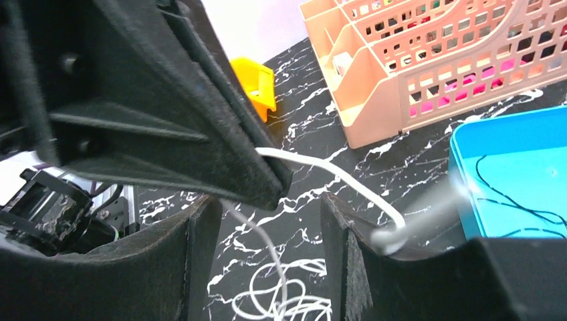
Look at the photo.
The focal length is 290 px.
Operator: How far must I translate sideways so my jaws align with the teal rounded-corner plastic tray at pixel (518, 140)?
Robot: 24.3 centimeters to the right.
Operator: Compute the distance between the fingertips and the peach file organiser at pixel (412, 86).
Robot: Approximately 26.3 centimeters.
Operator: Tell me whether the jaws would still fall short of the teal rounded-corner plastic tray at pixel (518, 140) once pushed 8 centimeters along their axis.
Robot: Yes.
